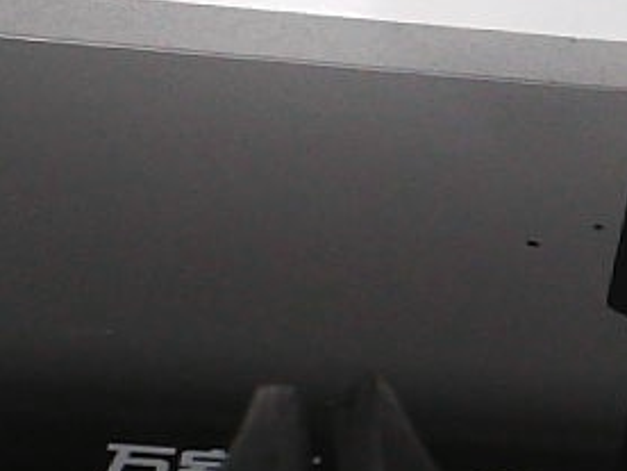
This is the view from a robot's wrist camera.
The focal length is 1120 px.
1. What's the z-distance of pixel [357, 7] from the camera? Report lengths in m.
0.561
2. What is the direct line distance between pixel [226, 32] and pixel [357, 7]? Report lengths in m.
0.079
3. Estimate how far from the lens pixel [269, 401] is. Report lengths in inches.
4.4
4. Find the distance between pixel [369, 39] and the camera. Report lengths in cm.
53.3
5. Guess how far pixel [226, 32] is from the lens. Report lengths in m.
0.519
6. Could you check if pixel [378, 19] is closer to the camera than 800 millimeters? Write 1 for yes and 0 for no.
1
